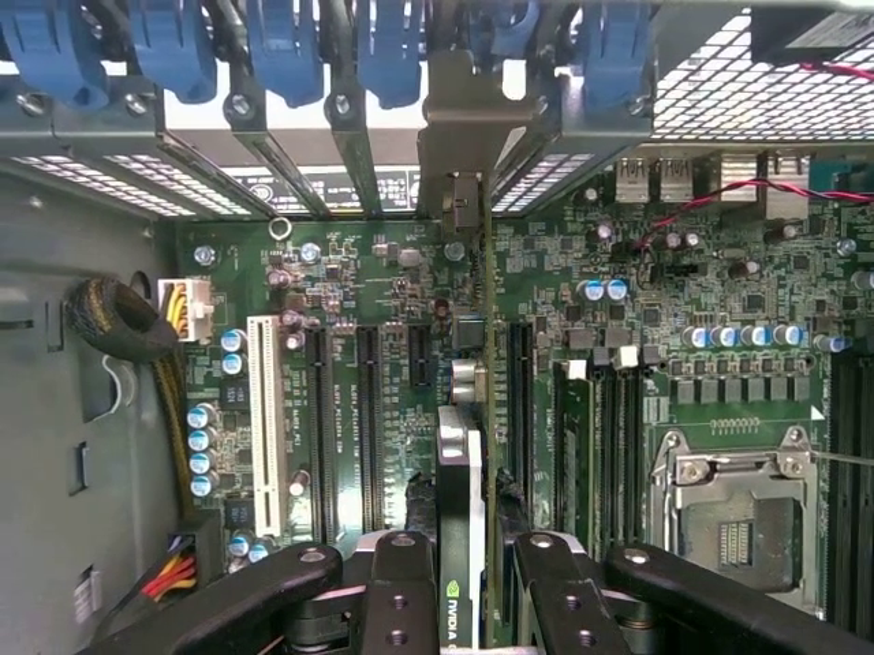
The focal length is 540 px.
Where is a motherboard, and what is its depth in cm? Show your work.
Location: (663, 389)
Endpoints: (186, 349), (831, 400)
Apparent span = sqrt((831 - 186)^2 + (400 - 349)^2) = 647 px
True span: about 27.6 cm
Depth = focal length * true span / apparent span = 540 * 27.6 / 647 = 23.0 cm
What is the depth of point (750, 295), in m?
0.229
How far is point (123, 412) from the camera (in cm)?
18.3
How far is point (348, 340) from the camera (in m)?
0.220
